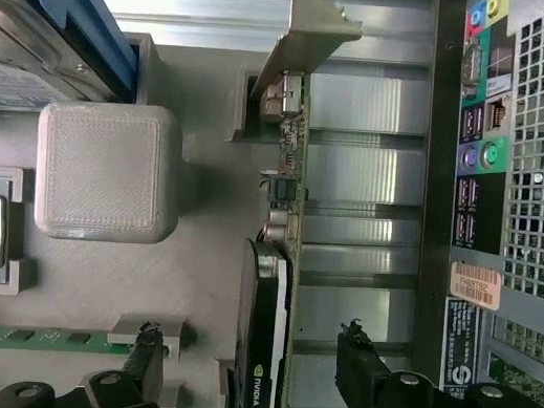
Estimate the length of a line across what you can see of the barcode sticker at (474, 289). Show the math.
Actual span ~ 1.8 cm
Opposite edges: (471, 303), (479, 268)
Span in pixels = sqrt((479 - 471)**2 + (303 - 268)**2) = 36 px
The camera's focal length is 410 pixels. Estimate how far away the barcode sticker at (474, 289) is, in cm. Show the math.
Distance from the camera = focal length * actual span / span in pixels = 410 * 1.8 / 36 = 20.5 cm
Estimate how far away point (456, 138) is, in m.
0.21
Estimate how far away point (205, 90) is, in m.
0.22
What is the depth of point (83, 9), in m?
0.12
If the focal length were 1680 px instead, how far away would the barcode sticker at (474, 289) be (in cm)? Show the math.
Distance from the camera = focal length * actual span / span in pixels = 1680 * 1.8 / 36 = 84.0 cm
